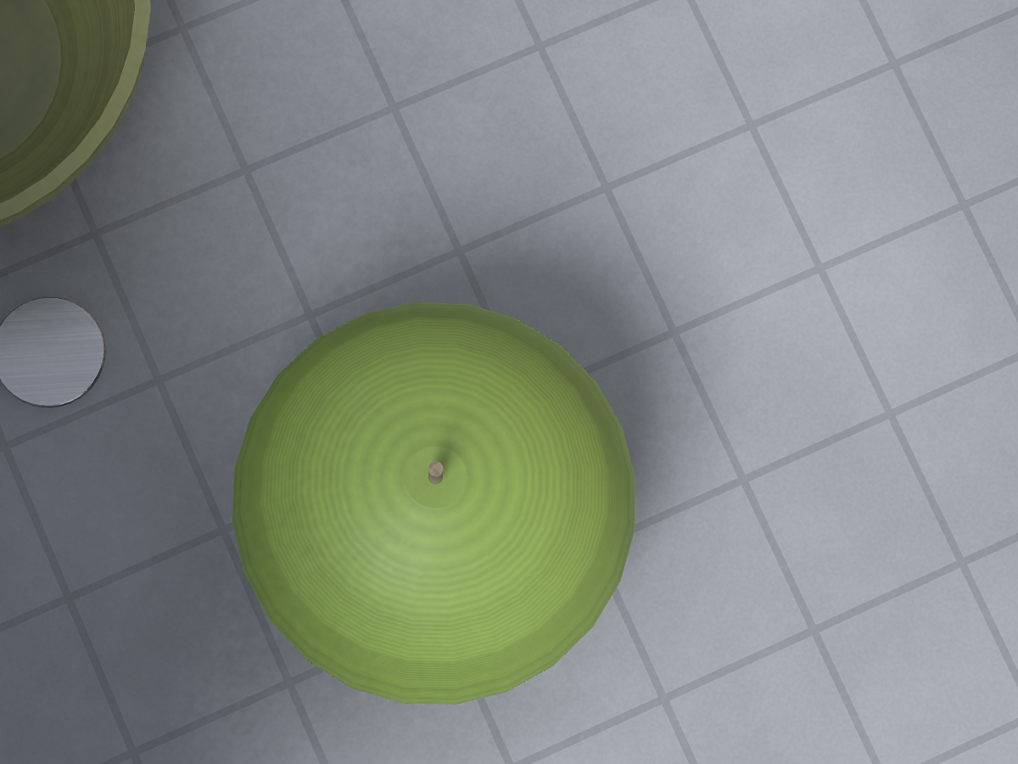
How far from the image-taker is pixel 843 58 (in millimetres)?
494

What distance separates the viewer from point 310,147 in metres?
0.487

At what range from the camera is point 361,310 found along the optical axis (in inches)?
18.94

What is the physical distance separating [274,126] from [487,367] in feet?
0.325

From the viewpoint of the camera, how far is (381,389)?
1.351 ft

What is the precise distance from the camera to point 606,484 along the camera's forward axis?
42.0cm

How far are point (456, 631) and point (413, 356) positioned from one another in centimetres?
4.9

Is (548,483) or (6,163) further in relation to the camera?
(6,163)

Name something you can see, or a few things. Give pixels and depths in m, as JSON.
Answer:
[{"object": "coin", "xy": [50, 352], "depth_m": 0.475}]

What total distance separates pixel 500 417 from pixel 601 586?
0.038 m

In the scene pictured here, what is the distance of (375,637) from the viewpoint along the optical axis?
41.1 cm

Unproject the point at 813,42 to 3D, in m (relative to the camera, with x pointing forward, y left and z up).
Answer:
(0.495, -0.064, 0.071)

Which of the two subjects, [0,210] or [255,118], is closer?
[0,210]

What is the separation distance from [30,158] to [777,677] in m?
0.184

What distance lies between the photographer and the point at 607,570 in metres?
0.423

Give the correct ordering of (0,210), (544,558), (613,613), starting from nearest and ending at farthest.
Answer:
1. (544,558)
2. (0,210)
3. (613,613)

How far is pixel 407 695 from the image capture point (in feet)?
1.394

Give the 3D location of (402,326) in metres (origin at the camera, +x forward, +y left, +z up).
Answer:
(0.422, 0.019, 0.010)
